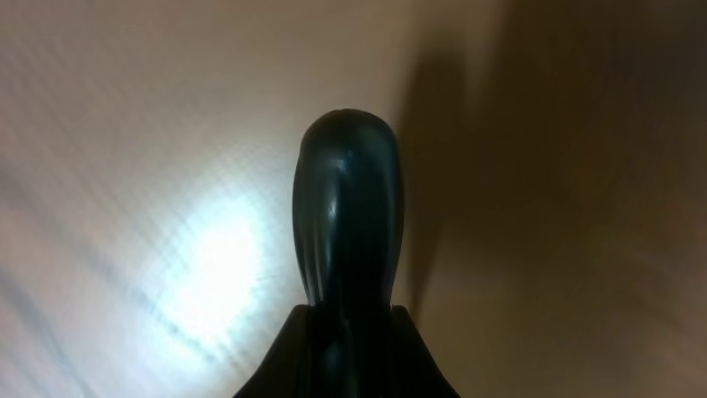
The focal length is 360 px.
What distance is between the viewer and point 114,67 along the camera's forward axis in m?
0.15

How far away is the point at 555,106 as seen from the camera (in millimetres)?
152

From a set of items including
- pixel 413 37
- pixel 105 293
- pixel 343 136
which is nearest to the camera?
pixel 343 136

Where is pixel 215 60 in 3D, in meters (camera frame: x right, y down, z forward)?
(-0.057, -0.057, 0.146)

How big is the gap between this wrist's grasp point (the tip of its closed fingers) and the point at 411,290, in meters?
0.08

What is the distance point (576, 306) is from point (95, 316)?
23.6cm

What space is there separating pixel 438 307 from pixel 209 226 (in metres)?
0.12

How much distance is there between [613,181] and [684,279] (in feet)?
0.21

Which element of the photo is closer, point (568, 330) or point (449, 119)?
point (449, 119)

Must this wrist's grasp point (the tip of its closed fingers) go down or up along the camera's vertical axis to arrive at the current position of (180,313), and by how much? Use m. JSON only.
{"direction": "down", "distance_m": 0.022}

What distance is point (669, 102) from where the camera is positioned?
153 mm

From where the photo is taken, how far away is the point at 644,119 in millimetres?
154

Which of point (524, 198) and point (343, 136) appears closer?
point (343, 136)

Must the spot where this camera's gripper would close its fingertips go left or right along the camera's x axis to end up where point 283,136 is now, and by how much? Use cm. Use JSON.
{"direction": "left", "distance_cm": 3.0}

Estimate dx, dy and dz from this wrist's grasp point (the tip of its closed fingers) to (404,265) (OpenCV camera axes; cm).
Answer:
(2.4, -0.2, 7.4)

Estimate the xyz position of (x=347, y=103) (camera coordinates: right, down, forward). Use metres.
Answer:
(-0.003, -0.040, 0.151)

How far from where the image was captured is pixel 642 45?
0.482 feet

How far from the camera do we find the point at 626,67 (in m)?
0.15

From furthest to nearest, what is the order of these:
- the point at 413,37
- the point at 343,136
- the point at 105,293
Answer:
the point at 105,293 → the point at 413,37 → the point at 343,136

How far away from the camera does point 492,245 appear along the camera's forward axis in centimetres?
16.7

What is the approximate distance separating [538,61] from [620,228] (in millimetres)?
87

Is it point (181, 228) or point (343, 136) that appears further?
point (181, 228)

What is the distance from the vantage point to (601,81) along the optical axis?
5.91 inches

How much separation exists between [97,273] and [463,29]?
19.7 centimetres

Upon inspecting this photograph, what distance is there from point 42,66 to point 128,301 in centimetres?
10.8

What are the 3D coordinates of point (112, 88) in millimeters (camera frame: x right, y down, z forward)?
(-101, -46, 148)

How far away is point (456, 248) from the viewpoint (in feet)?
0.55
